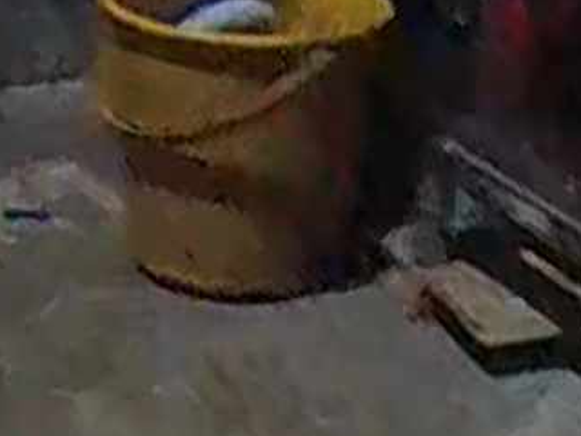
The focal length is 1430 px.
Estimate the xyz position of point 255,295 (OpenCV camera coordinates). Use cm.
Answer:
(-3.4, 7.4, 136.3)

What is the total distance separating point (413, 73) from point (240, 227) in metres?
0.212

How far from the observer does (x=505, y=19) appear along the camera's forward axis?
130.4 centimetres

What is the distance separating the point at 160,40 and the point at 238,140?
0.459 ft

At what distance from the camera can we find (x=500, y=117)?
1342 millimetres

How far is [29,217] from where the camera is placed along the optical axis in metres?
1.229

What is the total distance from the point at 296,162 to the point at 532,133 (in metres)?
0.226

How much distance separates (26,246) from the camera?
1228mm

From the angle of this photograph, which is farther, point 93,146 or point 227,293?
point 227,293

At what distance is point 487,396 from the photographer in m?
1.181

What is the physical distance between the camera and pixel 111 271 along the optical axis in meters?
1.312

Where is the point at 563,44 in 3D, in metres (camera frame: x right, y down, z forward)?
(0.245, -0.155, 1.289)

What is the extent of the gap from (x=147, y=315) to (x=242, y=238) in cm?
11.6

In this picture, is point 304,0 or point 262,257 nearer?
point 304,0

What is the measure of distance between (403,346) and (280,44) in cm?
27.3

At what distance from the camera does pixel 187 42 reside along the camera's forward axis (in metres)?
1.164

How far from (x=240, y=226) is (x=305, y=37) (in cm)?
19.7

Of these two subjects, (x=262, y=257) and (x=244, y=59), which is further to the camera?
(x=262, y=257)

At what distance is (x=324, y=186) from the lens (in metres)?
1.336

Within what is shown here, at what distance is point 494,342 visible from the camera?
1246mm

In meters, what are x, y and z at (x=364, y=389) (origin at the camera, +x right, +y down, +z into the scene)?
(0.059, 0.138, 1.146)
